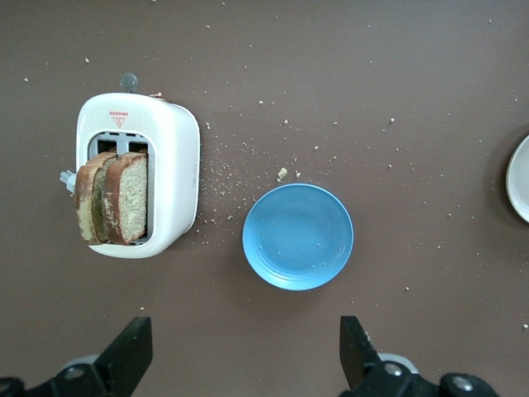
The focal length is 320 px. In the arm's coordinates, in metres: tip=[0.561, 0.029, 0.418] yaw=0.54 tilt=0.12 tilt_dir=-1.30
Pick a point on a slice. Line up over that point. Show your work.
Slice: pixel (126, 181)
Where the gripper would land: (268, 192)
Offset right in the image ~ -0.157 m
Offset up in the image ~ 0.047 m
Image right, in the arm's axes = (cos(yaw), sin(yaw)) = (cos(0.54), sin(0.54)) = (0.858, 0.514)
Image up, in the arm's axes = (-sin(yaw), cos(yaw)) = (-0.514, 0.858)
Move = offset right * image right + offset up * image up = -0.157 * (0.858, 0.514) + 0.047 * (-0.514, 0.858) = (-0.159, -0.040) m
Target = tip + move = (0.561, 0.029) + (-0.159, -0.040) = (0.402, -0.011) m
Distance to move = sqrt((-0.159)**2 + (-0.040)**2) = 0.164 m
Already lined up (within 0.02 m)? 0.164 >= 0.02, so no
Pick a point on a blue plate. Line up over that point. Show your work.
Blue plate: pixel (298, 235)
Where the gripper would land: (268, 192)
Offset right in the image ~ 0.054 m
Offset up in the image ~ -0.083 m
Image right, in the arm's axes = (cos(yaw), sin(yaw)) = (cos(0.54), sin(0.54)) = (0.858, 0.514)
Image up, in the arm's axes = (-sin(yaw), cos(yaw)) = (-0.514, 0.858)
Move = offset right * image right + offset up * image up = 0.054 * (0.858, 0.514) + (-0.083) * (-0.514, 0.858) = (0.089, -0.043) m
Target = tip + move = (0.561, 0.029) + (0.089, -0.043) = (0.650, -0.014) m
Distance to move = sqrt(0.089**2 + (-0.043)**2) = 0.099 m
Already lined up (within 0.02 m)? 0.099 >= 0.02, so no
